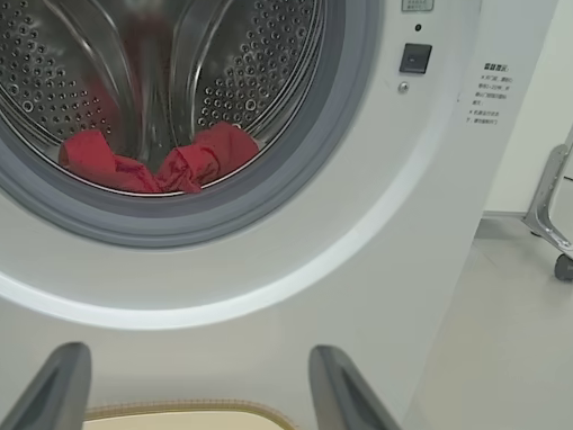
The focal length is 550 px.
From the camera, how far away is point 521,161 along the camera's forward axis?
1223mm

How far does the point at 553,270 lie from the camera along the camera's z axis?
4.014 feet

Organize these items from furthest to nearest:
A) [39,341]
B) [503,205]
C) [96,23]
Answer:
[503,205] > [96,23] > [39,341]

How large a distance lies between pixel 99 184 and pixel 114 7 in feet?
1.067

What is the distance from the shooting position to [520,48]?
0.444 meters

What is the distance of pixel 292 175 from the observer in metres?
0.456

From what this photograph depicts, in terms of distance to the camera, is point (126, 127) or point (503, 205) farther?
point (503, 205)

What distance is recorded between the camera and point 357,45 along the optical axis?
42.6cm

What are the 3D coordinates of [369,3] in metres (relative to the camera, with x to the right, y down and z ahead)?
(0.056, -0.143, 0.416)

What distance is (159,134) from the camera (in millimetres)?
779

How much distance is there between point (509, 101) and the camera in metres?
0.460

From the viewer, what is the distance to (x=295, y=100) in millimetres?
479

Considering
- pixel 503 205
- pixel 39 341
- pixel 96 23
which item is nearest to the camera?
pixel 39 341

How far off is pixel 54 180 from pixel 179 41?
13.63 inches

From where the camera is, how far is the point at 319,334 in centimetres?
51.8

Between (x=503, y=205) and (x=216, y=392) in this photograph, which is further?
(x=503, y=205)

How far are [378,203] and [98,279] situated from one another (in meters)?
0.250

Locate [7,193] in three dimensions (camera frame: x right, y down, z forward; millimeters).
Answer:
(-217, -19, 411)

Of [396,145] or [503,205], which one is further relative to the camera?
[503,205]

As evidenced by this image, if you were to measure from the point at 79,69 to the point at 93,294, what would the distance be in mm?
396

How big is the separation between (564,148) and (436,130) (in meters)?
0.889

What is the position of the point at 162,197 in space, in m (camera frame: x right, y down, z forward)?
(-0.107, -0.015, 0.475)

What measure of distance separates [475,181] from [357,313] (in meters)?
0.151
